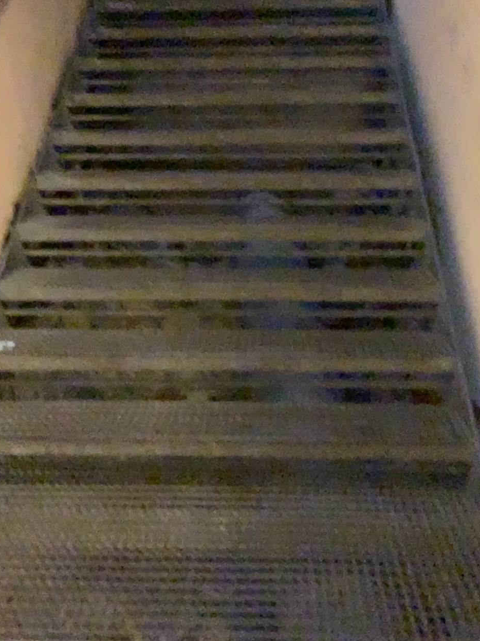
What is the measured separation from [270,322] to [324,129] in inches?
38.1

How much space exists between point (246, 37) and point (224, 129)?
979 millimetres

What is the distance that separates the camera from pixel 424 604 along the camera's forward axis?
1.98m

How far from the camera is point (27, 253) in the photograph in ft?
10.6

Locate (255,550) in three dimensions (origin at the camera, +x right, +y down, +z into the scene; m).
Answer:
(0.04, 0.61, 2.20)

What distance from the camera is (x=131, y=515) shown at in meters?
2.38

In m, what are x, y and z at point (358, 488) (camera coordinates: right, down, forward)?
(0.36, 0.50, 2.49)

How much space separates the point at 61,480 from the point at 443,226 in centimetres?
187

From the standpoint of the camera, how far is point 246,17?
179 inches

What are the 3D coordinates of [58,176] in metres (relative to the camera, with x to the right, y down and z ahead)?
(-0.79, -0.63, 3.49)

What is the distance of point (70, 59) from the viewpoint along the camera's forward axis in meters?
4.22

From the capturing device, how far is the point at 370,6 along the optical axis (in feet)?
15.3

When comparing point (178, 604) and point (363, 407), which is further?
point (363, 407)

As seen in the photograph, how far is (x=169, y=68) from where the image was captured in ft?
13.5

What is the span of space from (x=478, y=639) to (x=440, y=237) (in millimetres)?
1879

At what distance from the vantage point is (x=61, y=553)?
219 centimetres

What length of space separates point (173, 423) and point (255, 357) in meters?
0.35

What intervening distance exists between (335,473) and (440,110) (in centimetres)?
172

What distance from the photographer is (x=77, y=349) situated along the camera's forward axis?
2801 mm
